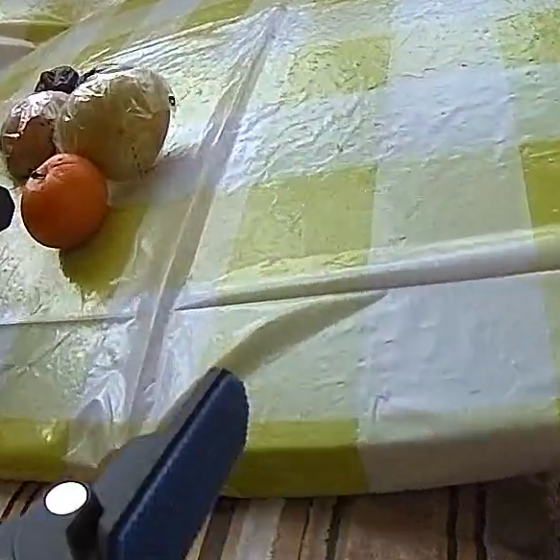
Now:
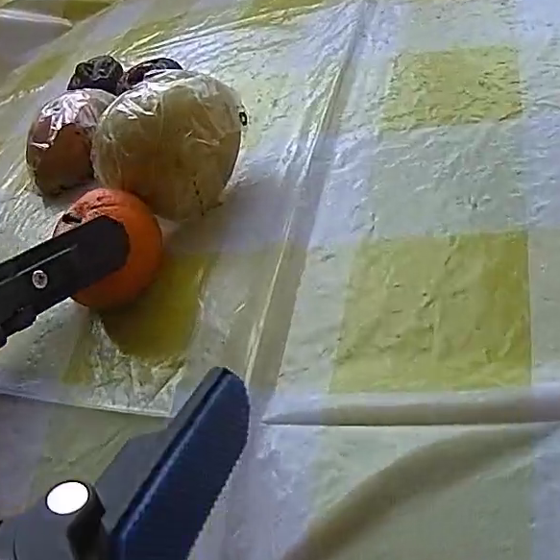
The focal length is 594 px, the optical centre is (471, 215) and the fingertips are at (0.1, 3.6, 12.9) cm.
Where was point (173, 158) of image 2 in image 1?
[116, 128]
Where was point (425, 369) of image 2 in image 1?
[291, 262]
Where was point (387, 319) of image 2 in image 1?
[267, 231]
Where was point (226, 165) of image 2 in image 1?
[158, 136]
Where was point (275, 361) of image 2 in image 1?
[185, 270]
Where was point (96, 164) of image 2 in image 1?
[57, 140]
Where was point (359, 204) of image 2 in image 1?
[257, 156]
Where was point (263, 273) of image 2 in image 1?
[181, 210]
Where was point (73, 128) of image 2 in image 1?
[39, 120]
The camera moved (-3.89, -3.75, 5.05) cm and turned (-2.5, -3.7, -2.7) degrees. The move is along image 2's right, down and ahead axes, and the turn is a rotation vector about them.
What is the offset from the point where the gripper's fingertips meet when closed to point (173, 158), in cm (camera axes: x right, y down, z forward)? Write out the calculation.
Same point in image 1: (116, 128)
Lens distortion: too large to triangulate
Depth ≈ 19.6 cm
Right of the camera ≈ -10.8 cm
Down from the camera ≈ -2.1 cm
From the fingertips = (right, down, depth) − fingertips = (-10.8, -2.1, 19.6) − (0.1, 3.6, 12.9) = (-10.9, -5.7, 6.7) cm
Between the fingers? no
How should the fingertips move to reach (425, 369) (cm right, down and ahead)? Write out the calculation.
Same point in image 1: (291, 262)
Lens distortion: small
Without the rotation = (291, 262) rotated by (2.5, 3.7, 2.7) degrees = (331, 228)
Shift in y = 228 − 369 = -141 px
Pixels from centre = 228 − 215 = 13 px
Depth = (focal length × move down − pixels from centre × move ahead) ÷ shift = (594 × (-3.75) − 13 × 5.05) ÷ (-141) = (-2227.5 − 65.65) ÷ (-141) = -2293.15 ÷ (-141) = 16.3 cm
Right of the camera = (x − centre x) × depth ÷ focal length = (425 − 471) × 16.3 ÷ 594 = -1.3 cm
Down from the camera = (y − centre y) × depth ÷ focal length = (369 − 215) × 16.3 ÷ 594 = 4.2 cm
From the fingertips = (right, down, depth) − fingertips = (-1.3, 4.2, 16.3) − (0.1, 3.6, 12.9) = (-1.4, 0.6, 3.4) cm
Between the fingers? no
